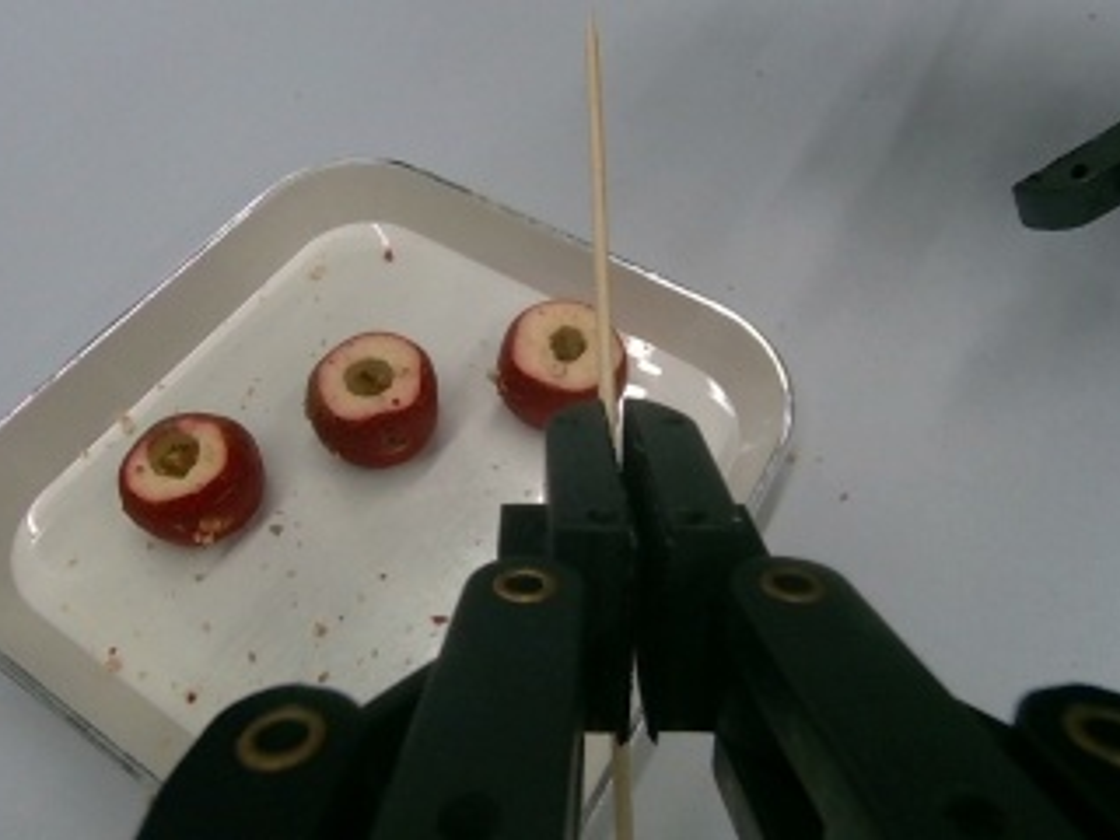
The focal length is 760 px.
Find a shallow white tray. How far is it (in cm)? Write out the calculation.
Location: (141, 628)
Opposite edges: (36, 694), (565, 235)
Size in the image = √((565 − 36)² + (694 − 235)²) = 700 px
Actual size ≈ 15.2 cm
Distance from the camera = focal length × actual size ÷ size in the image = 760 × 15.2 ÷ 700 = 16.5 cm
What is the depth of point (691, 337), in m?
0.19
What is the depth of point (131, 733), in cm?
13.9
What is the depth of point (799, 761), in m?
0.06
